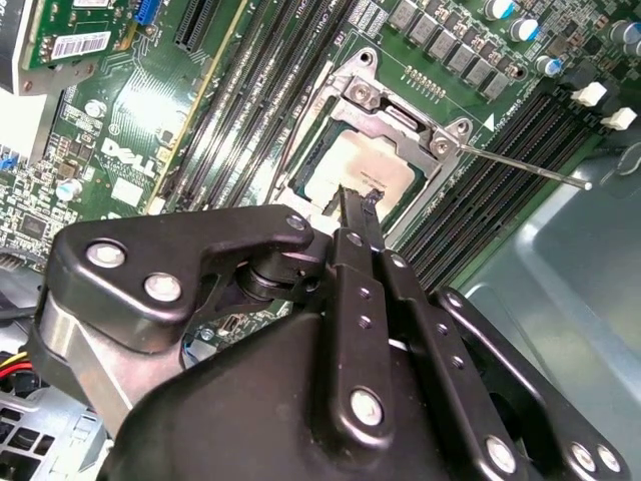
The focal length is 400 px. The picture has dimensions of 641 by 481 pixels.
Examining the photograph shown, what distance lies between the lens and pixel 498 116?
18.4 cm

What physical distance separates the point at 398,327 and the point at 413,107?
11.4 centimetres

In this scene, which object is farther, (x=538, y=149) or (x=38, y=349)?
(x=538, y=149)

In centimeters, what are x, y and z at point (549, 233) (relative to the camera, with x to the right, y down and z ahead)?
(11.8, -0.2, 20.1)

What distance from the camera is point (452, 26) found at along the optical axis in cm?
16.5

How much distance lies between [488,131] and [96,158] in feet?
0.620

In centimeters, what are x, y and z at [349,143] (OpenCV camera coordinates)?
(1.4, -4.3, 18.1)

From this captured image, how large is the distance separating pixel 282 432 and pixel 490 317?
17.4 centimetres

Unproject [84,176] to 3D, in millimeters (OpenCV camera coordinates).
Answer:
(-116, -30, 195)

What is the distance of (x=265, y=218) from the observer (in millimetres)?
107

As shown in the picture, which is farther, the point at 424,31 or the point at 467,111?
the point at 467,111

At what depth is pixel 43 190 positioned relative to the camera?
198 millimetres

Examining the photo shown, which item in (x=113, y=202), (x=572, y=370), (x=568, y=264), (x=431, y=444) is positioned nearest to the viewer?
(x=431, y=444)

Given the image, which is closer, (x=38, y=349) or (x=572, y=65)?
(x=38, y=349)

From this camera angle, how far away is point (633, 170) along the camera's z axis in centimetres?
17.2

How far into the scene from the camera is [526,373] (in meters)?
0.100

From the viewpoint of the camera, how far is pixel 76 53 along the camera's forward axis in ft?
0.410

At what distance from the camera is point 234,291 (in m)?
0.111

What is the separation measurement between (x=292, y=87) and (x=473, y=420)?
150 millimetres

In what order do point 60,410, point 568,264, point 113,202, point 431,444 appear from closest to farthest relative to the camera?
point 431,444 → point 568,264 → point 113,202 → point 60,410

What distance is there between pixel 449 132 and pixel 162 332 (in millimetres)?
162

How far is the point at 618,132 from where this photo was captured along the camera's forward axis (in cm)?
18.6
